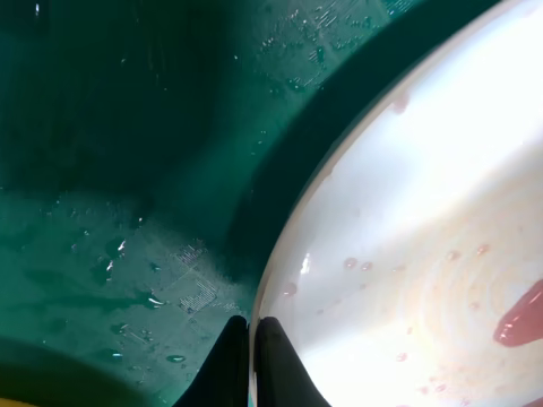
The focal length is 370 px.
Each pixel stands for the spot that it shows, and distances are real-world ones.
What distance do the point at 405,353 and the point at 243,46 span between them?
109 mm

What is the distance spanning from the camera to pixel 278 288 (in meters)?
0.105

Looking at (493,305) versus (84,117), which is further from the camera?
(493,305)

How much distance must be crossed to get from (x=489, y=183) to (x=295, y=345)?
0.237 feet

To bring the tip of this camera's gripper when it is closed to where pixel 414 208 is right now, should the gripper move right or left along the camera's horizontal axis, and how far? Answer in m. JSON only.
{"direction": "right", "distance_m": 0.044}

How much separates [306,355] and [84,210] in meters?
0.079

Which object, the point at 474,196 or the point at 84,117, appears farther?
the point at 474,196

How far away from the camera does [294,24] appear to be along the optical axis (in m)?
0.079

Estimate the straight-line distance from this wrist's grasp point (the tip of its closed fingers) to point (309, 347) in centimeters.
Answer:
3.0

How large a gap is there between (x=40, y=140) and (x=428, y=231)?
10.2 cm

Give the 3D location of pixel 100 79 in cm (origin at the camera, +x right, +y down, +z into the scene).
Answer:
(-3.7, -2.7, 7.8)

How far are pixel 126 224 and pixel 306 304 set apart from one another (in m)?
0.056

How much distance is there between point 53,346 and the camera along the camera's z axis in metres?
0.109

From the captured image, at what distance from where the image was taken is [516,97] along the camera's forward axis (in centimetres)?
9.1

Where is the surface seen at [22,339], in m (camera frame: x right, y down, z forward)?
(-0.076, 0.041, 0.106)

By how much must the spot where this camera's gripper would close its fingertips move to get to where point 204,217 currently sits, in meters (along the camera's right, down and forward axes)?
(-0.012, -0.030, 0.002)

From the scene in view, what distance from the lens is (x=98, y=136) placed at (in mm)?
83

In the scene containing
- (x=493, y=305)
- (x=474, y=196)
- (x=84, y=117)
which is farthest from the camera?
(x=493, y=305)

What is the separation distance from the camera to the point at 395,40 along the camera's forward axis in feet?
0.272

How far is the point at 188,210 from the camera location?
0.095 metres

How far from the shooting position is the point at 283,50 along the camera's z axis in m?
0.081

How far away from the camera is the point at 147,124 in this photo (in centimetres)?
8.4

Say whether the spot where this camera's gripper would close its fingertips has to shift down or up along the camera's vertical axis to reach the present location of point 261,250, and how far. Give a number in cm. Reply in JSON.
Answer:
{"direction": "up", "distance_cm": 2.1}

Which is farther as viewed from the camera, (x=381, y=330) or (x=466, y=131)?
(x=381, y=330)

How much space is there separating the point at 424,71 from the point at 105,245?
0.296 feet

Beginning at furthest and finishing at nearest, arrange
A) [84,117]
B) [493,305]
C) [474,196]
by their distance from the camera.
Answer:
[493,305], [474,196], [84,117]

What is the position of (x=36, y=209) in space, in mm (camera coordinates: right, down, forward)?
(-59, 2, 89)
